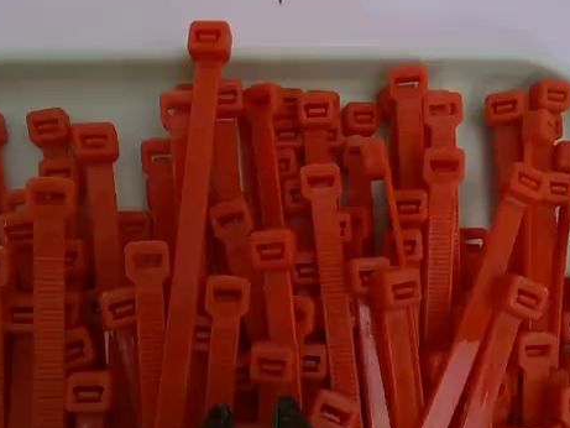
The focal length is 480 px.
### How far away from the viewer does the spot at pixel [170, 370] sit? Roughly is fine. Tell me briefly.
In this image, the depth of the spot at pixel [170, 370] is roughly 95 mm.

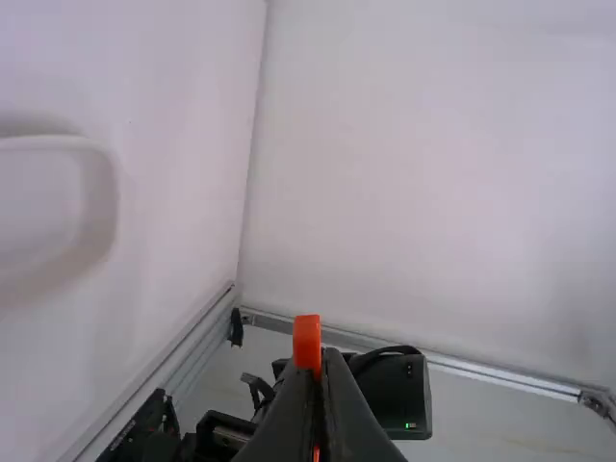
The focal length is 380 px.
### How far away from the viewer does the spot at pixel [470, 41] sit? Roughly is fine. Tell me briefly.
In this image, the depth of the spot at pixel [470, 41] is roughly 818 mm.

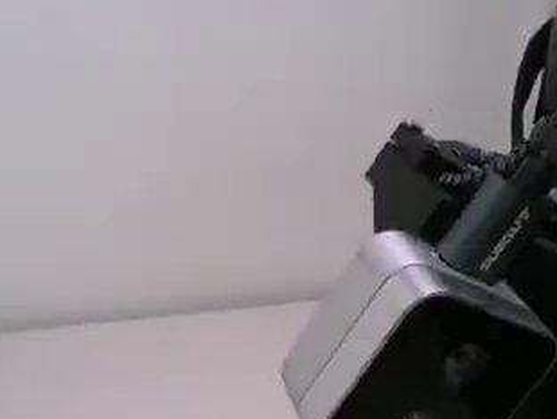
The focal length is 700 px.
### How far away from the viewer does the spot at pixel [40, 344] sit? Roughly is fine. Tell me briefly.
In this image, the depth of the spot at pixel [40, 344] is roughly 910 mm.

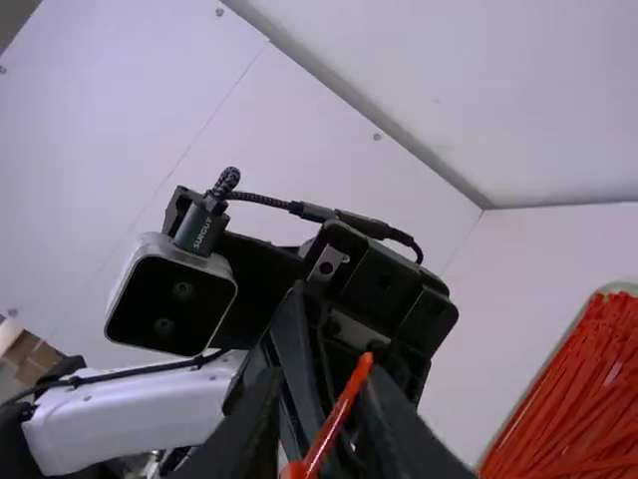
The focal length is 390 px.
### How far away from the viewer does the spot at pixel [178, 220] sit? Roughly is fine. Tell me briefly.
In this image, the depth of the spot at pixel [178, 220] is roughly 162 mm.

